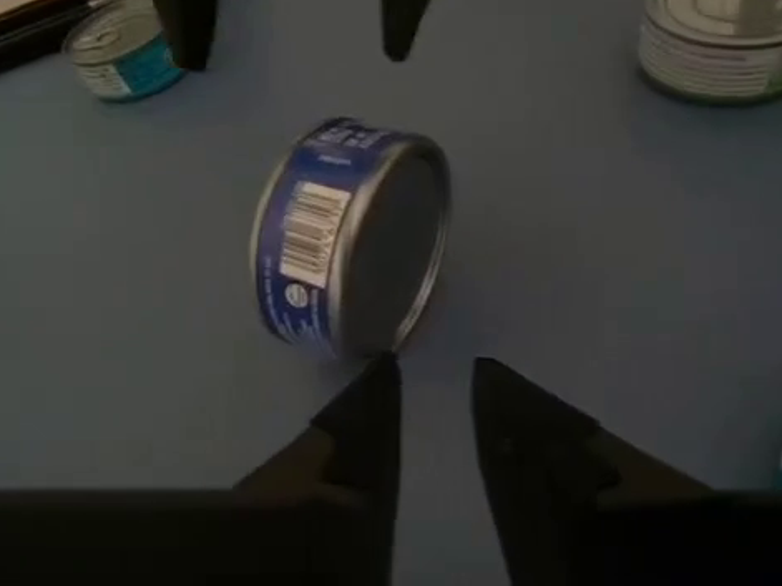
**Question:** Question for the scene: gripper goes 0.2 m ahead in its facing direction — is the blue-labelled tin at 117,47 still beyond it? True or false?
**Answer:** True

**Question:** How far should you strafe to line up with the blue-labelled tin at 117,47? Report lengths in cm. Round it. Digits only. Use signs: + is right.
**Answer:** -20

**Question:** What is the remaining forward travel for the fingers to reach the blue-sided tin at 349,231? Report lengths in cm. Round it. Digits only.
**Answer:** 6

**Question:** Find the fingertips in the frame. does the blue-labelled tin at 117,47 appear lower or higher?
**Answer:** Higher

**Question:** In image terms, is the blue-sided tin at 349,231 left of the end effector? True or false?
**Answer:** True

